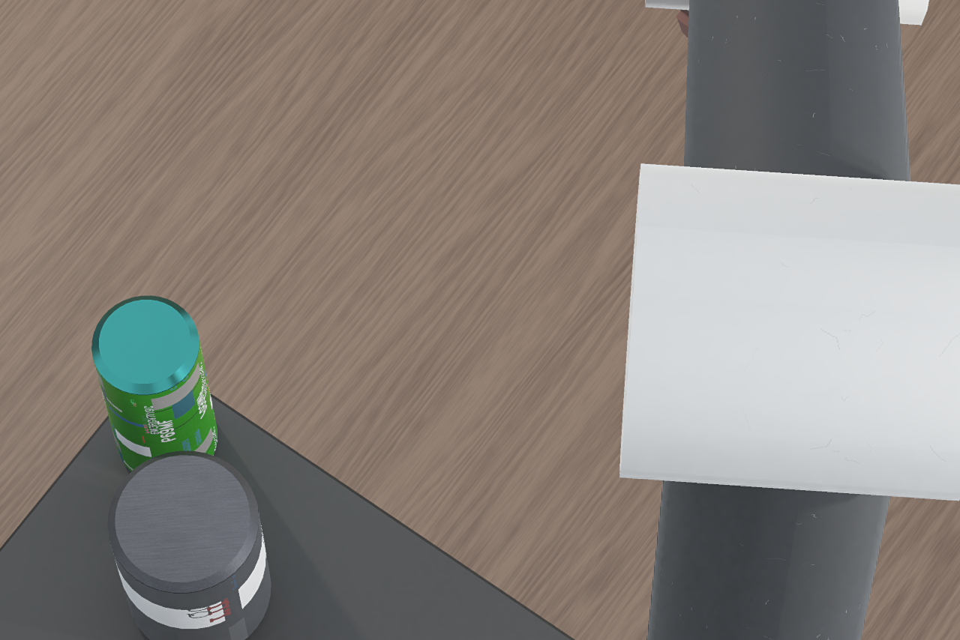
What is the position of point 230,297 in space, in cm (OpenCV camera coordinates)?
(-18.5, -1.7, 263.0)

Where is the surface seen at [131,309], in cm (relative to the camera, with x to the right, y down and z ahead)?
(-17.2, -0.5, 175.0)

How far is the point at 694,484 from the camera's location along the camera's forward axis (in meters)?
1.28

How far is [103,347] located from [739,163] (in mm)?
556

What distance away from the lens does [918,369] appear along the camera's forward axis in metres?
1.18

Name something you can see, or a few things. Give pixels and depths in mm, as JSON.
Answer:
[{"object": "can", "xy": [153, 380], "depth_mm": 1735}]

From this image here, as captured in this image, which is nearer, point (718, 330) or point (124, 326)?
point (718, 330)

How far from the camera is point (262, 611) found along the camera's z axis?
1.81 meters

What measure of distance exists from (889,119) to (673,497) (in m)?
0.16

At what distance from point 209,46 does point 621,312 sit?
38.1 cm

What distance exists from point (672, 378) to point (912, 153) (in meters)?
1.51

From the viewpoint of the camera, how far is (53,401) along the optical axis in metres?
2.60

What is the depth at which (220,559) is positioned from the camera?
1724 millimetres

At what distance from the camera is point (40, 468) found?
257.7 centimetres

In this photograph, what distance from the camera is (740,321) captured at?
1.19 meters

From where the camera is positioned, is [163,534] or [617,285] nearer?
[163,534]

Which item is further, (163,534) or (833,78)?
(163,534)

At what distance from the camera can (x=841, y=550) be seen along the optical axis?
1291 mm
